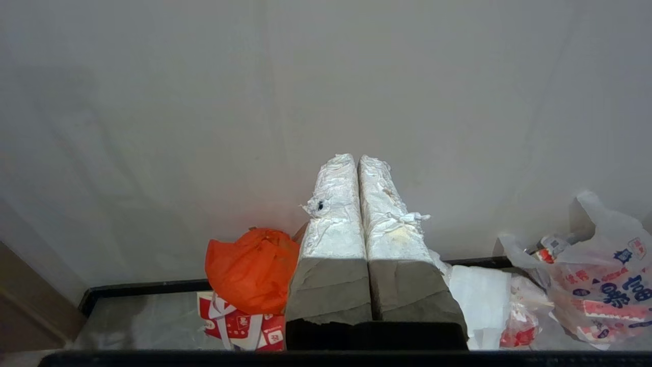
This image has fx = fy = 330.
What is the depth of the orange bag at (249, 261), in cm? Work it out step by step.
Physical span ≈ 18.6 cm
Endpoints: (240, 310), (257, 228)
Span in pixels = √((257 - 240)² + (310 - 228)²) = 84 px
Distance = focal length × physical span / span in pixels = 330 × 18.6 / 84 = 73.1 cm
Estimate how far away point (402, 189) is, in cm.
77.0
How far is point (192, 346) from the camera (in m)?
0.863
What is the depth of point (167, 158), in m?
0.685
